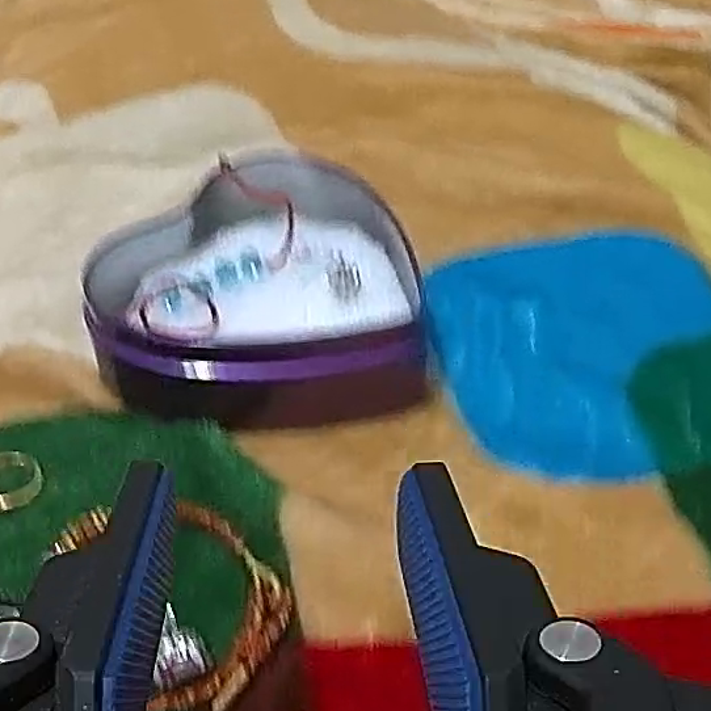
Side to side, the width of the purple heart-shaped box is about 9.6cm.
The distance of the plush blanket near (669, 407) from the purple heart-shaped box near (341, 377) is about 9.6cm.
